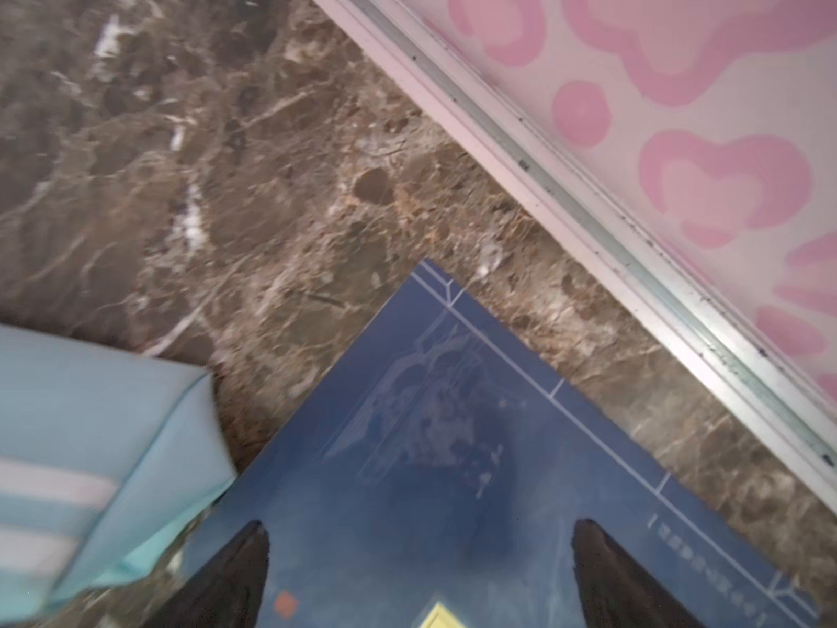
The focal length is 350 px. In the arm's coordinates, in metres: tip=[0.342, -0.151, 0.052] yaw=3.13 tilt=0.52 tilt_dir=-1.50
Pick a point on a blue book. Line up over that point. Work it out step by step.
Blue book: pixel (461, 462)
Spot straight below the gripper: (418, 458)
Gap right in the image: about 0.017 m
Gap up in the image: about -0.002 m
Image right, in the arm's axes = (cos(yaw), sin(yaw)) = (cos(3.13), sin(3.13)) = (-1.000, 0.012)
Image up, in the arm's axes = (-sin(yaw), cos(yaw)) = (-0.012, -1.000)
Move = gap right * image right + gap up * image up = 0.017 * (-1.000, 0.012) + (-0.002) * (-0.012, -1.000) = (-0.017, 0.002) m
New position = tip + move = (0.342, -0.151) + (-0.017, 0.002) = (0.325, -0.149) m
Length of the move = sqrt((-0.017)^2 + 0.002^2) = 0.017 m
Lined up already (within 0.02 m)? 0.017 < 0.02, so yes
